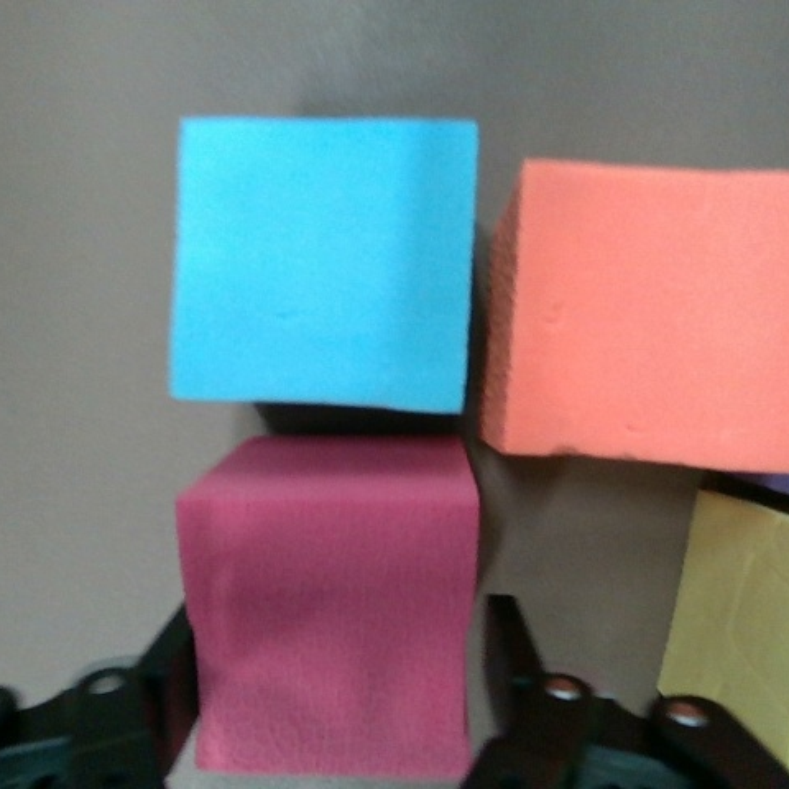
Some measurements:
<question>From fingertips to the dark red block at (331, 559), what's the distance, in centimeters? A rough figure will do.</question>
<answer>5 centimeters</answer>
